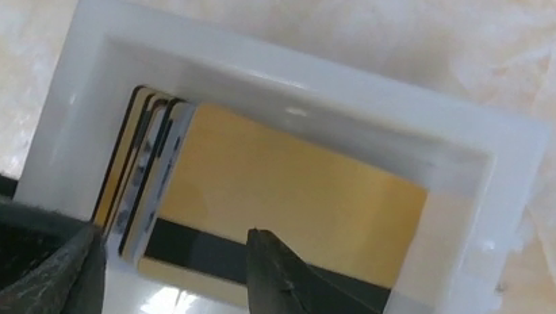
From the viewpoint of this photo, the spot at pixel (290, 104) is 157 millimetres away.
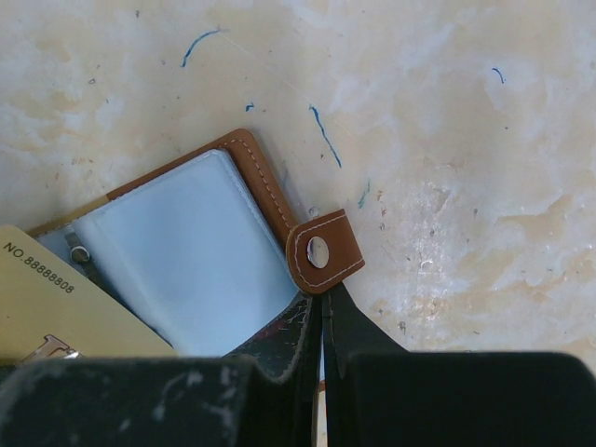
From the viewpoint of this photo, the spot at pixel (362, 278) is 154 millimetres away.
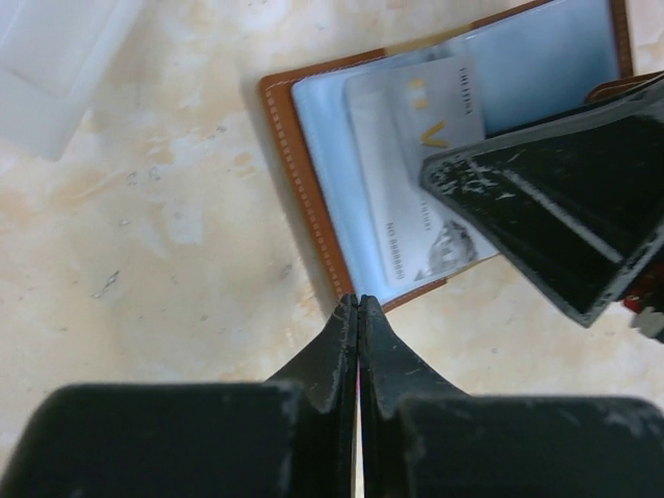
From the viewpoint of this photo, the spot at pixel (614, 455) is 29 millimetres away.
